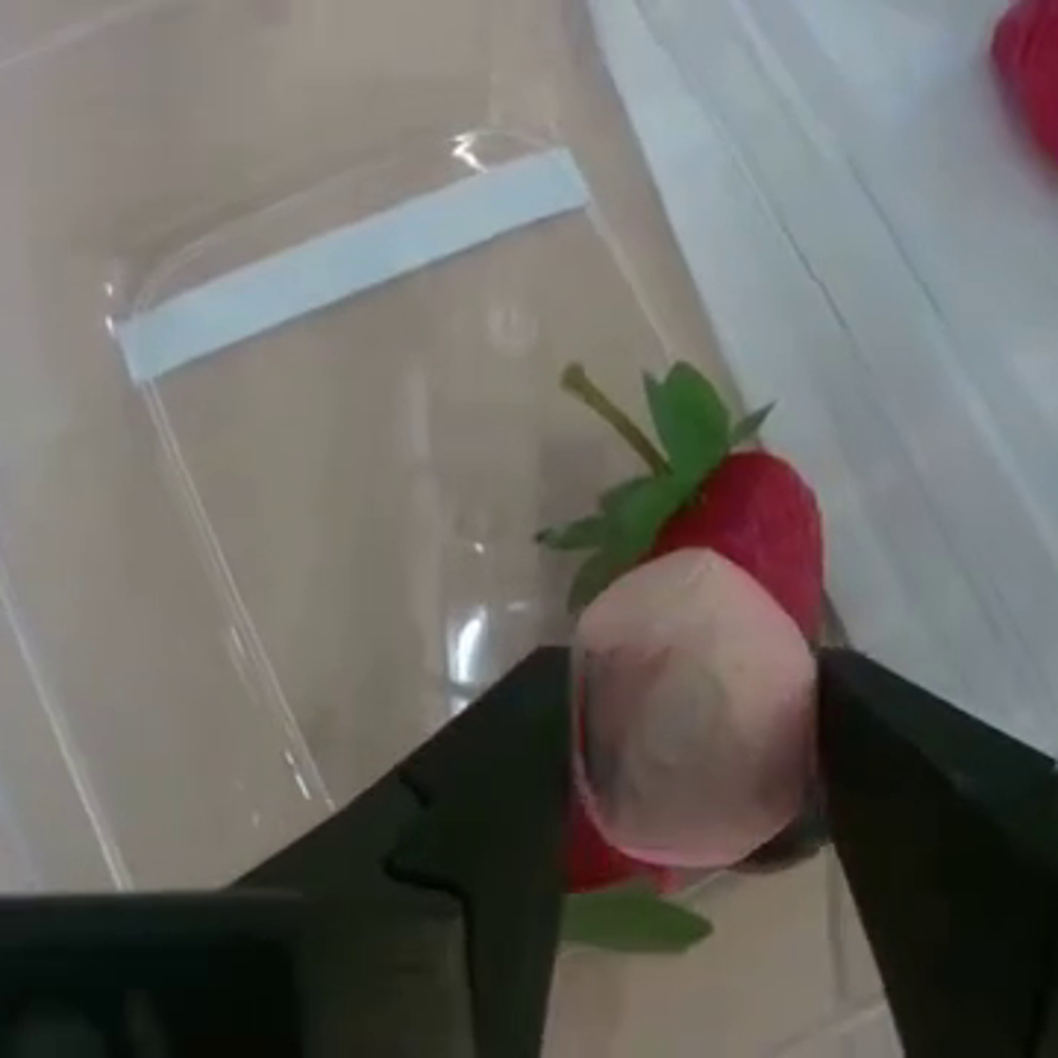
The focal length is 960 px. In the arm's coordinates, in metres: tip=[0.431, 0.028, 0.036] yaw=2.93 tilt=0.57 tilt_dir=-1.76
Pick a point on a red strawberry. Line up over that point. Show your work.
Red strawberry: at (742, 527)
Spot straight below the gripper: (721, 687)
Error right in the picture ≈ 0.004 m
Error up in the picture ≈ 0.020 m
Picture right, in the arm's axes = (cos(yaw), sin(yaw)) = (cos(2.93), sin(2.93)) = (-0.978, 0.210)
Picture up, in the arm's axes = (-sin(yaw), cos(yaw)) = (-0.210, -0.978)
Move = error right × picture right + error up × picture up = 0.004 × (-0.978, 0.210) + 0.020 × (-0.210, -0.978) = (-0.008, -0.019) m
New position = tip + move = (0.431, 0.028) + (-0.008, -0.019) = (0.423, 0.009) m
Distance to move = √((-0.008)² + (-0.019)²) = 0.021 m
Lined up before the move (within 0.02 m)? 0.021 ≥ 0.02, so no
